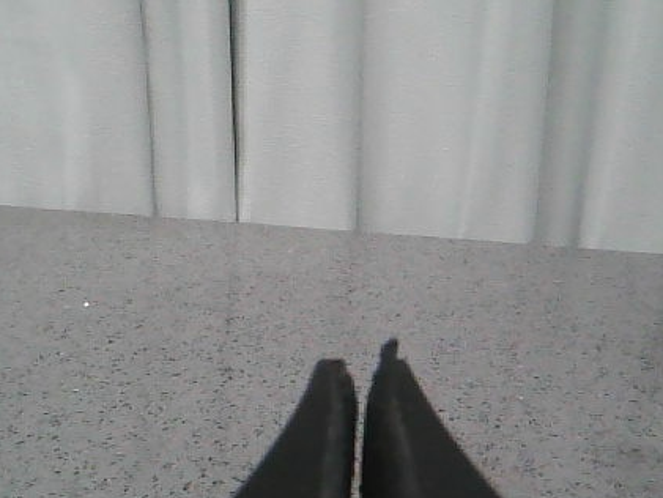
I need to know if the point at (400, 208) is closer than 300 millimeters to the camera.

no

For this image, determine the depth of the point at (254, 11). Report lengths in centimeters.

Somewhere near 60.4 centimeters.

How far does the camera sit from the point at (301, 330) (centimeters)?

Approximately 50.7 centimeters.

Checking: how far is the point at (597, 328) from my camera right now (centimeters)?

Looks like 53.6 centimeters.

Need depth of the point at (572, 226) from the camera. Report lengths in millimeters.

I'd say 689 millimeters.

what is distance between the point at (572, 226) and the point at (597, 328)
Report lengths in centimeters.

It's about 17.4 centimeters.

